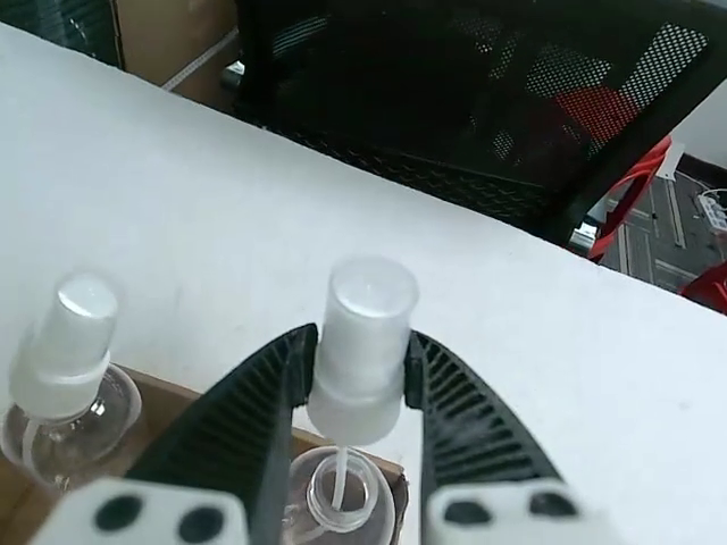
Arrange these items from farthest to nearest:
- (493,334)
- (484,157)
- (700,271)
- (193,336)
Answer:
(700,271) → (484,157) → (493,334) → (193,336)

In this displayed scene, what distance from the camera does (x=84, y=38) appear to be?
3.241ft

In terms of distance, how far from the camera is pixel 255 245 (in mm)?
345

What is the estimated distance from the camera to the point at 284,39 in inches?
21.11

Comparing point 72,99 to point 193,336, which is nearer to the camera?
point 193,336

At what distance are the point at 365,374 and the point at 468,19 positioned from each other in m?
0.36

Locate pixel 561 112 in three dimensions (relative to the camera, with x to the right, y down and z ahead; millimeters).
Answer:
(165, -141, 454)

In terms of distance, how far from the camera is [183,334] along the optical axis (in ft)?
0.95

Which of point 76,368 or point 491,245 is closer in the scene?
point 76,368

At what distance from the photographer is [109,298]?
0.435 feet

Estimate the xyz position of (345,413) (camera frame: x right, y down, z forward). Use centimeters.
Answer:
(-0.8, 3.7, 13.3)

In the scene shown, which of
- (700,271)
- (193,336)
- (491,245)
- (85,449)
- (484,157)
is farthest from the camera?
(700,271)

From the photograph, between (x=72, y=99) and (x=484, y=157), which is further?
(x=484, y=157)

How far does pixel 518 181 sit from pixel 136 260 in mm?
386

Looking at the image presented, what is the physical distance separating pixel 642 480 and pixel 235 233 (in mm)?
295

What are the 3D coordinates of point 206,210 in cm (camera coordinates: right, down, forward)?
(-11.7, -4.3, 35.5)

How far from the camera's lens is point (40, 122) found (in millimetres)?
371

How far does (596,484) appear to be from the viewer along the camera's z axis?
29.0 cm

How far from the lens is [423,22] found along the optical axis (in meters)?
0.43

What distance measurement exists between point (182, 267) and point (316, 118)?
12.65 inches

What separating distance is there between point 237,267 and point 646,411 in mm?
280

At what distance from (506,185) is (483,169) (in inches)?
1.22

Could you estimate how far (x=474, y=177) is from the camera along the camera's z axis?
55.4cm
